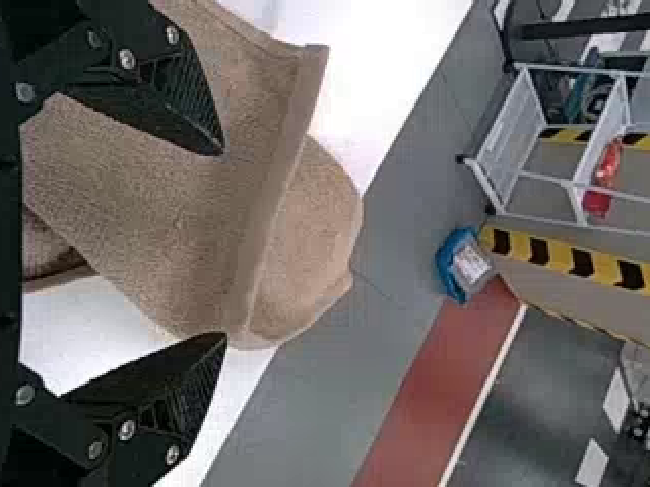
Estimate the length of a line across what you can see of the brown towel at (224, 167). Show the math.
Actual span ≈ 14.9 cm
Edges: (112, 280), (322, 71)
Span in pixels = √((322 − 112)² + (280 − 71)²) = 296 px
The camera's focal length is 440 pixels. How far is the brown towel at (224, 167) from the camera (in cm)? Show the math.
Depth = focal length × actual span ÷ span in pixels = 440 × 14.9 ÷ 296 = 22.1 cm
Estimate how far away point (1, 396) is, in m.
0.10
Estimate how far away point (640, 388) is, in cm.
693.3
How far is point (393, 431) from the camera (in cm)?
196.7
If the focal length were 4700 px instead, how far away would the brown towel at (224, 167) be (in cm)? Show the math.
Depth = focal length × actual span ÷ span in pixels = 4700 × 14.9 ÷ 296 = 236.6 cm
